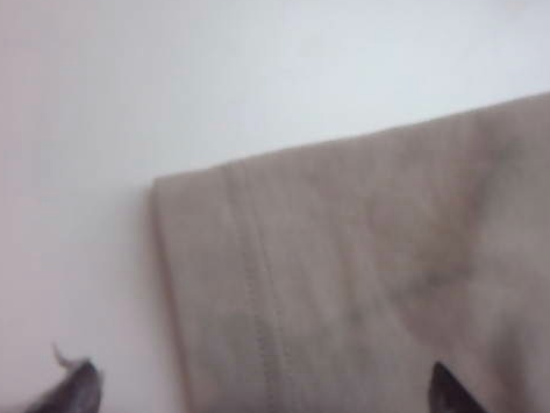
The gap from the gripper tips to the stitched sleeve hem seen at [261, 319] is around 5.8 cm.
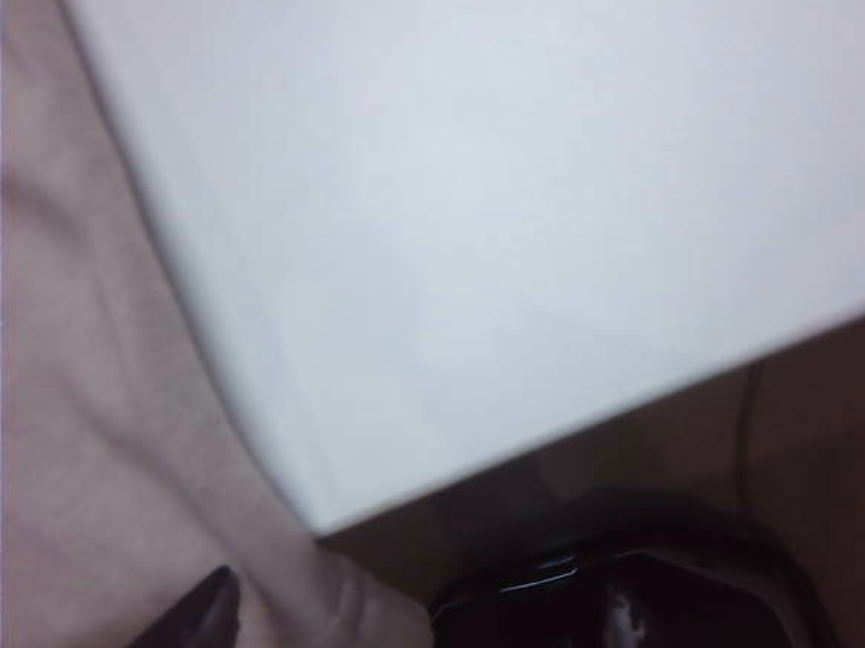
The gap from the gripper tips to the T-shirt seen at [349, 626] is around 2.8 cm.
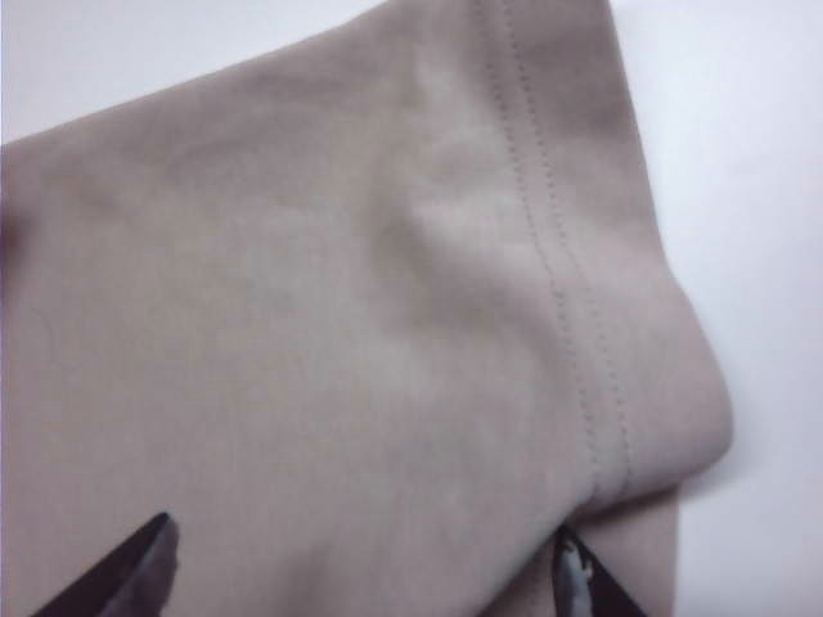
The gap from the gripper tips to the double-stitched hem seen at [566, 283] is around 6.3 cm.
